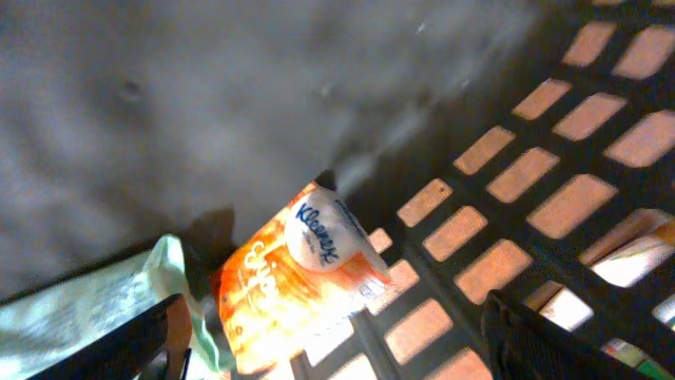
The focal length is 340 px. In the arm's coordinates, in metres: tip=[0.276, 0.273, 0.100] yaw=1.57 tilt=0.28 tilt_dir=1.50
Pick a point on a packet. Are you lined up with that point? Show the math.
Packet: at (301, 278)
Where the gripper would land: (290, 186)
Error right in the image ≈ -0.002 m
Error up in the image ≈ -0.024 m
Image right, in the arm's axes = (cos(yaw), sin(yaw)) = (cos(1.57), sin(1.57)) = (0.001, 1.000)
Image up, in the arm's axes = (-sin(yaw), cos(yaw)) = (-1.000, 0.001)
Move = error right · image right + error up · image up = -0.002 · (0.001, 1.000) + (-0.024) · (-1.000, 0.001) = (0.024, -0.002) m
Target = tip + move = (0.276, 0.273) + (0.024, -0.002) = (0.300, 0.271) m
Distance to move = √(0.024² + (-0.002)²) = 0.024 m
Lined up (within 0.02 m)? 0.024 ≥ 0.02, so no
